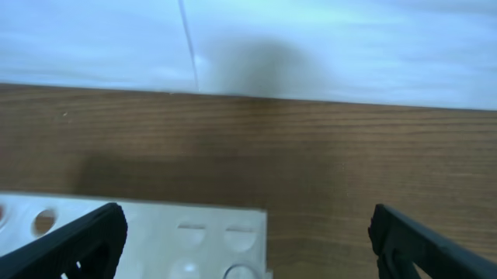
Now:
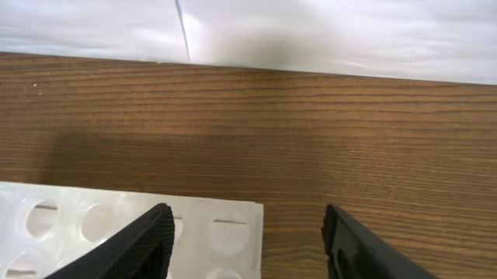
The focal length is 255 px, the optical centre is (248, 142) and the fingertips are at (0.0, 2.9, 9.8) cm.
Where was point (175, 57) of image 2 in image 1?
[185, 89]
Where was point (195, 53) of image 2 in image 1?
[203, 85]
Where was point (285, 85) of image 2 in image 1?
[280, 112]
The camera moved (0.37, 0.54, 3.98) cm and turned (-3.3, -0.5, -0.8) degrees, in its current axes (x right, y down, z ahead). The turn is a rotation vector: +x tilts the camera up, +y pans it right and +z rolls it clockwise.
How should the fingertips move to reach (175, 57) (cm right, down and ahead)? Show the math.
In image 1: (185, 89)
Lens distortion: small
With the camera's turn undone = (185, 89) rotated by (3.3, 0.5, 0.8) degrees = (187, 73)
Parallax in y = 73 - 57 = 16 px
Pixels from centre = 73 - 142 = -69 px
Depth = (focal length * move down - pixels from centre * move ahead) / parallax = (255 * 0.54 - (-69) * 3.98) / 16 = (137.7 - (-274.62)) / 16 = 412.32 / 16 = 25.8 cm
Right of the camera = (x - centre x) * depth / focal length = (175 - 248) * 25.8 / 255 = -7.4 cm
Down from the camera = (y - centre y) * depth / focal length = (57 - 142) * 25.8 / 255 = -8.6 cm
Offset = (right, down, depth) - fingertips = (-7.4, -8.6, 25.8) - (0.0, 2.9, 9.8) = (-7.4, -11.5, 16.0) cm
If I closed now, would that point be between the fingertips? no
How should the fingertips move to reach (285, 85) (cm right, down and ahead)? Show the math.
In image 1: (280, 112)
Lens distortion: small
With the camera's turn undone = (280, 112) rotated by (3.3, 0.5, 0.8) degrees = (283, 97)
Parallax in y = 97 - 85 = 12 px
Pixels from centre = 97 - 142 = -45 px
Depth = (focal length * move down - pixels from centre * move ahead) / parallax = (255 * 0.54 - (-45) * 3.98) / 12 = (137.7 - (-179.1)) / 12 = 316.8 / 12 = 26.4 cm
Right of the camera = (x - centre x) * depth / focal length = (285 - 248) * 26.4 / 255 = 3.8 cm
Down from the camera = (y - centre y) * depth / focal length = (85 - 142) * 26.4 / 255 = -5.9 cm
Offset = (right, down, depth) - fingertips = (3.8, -5.9, 26.4) - (0.0, 2.9, 9.8) = (3.8, -8.8, 16.6) cm
If I closed now, would that point be between the fingertips? no
